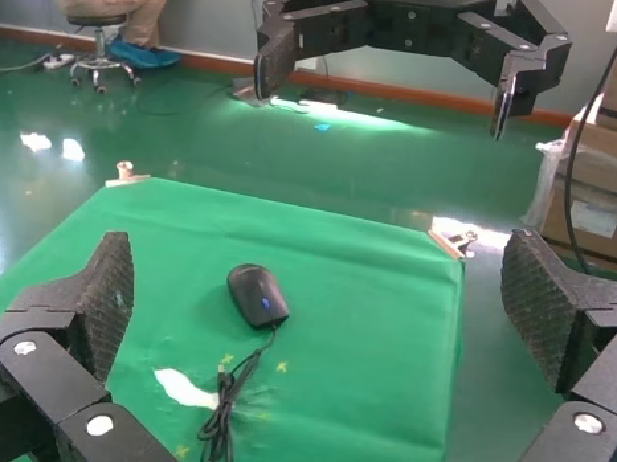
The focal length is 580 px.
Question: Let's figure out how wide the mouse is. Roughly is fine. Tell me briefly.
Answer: Measured across, the mouse comes to 59mm.

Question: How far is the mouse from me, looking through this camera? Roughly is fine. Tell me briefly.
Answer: The z-distance from the camera to the mouse is 709mm.

